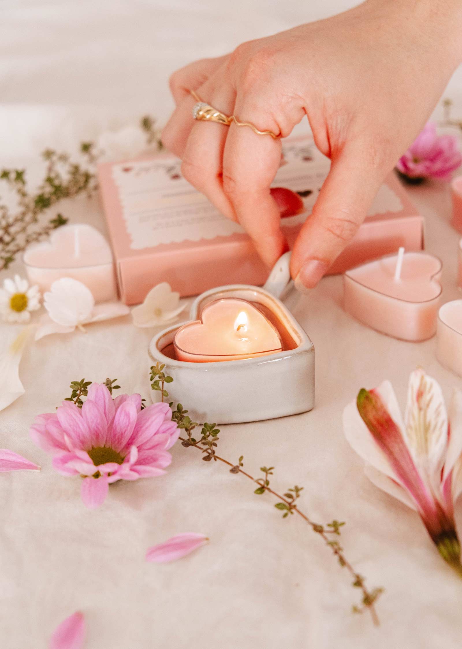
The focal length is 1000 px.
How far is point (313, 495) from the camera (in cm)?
34.8
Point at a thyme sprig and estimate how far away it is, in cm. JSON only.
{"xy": [260, 482], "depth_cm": 35.5}
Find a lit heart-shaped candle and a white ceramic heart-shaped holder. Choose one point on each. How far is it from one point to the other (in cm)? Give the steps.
Lit heart-shaped candle: pixel (226, 334), depth ≈ 38.2 cm
White ceramic heart-shaped holder: pixel (244, 375), depth ≈ 36.1 cm
Gap across the image ≈ 1.6 cm
Depth gap = 38.2 - 36.1 = 2.1 cm
Distance = √(gap across the image² + depth gap²) = √(1.6² + 2.1²) = 2.6 cm
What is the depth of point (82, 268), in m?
0.446
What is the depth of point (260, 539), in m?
0.334
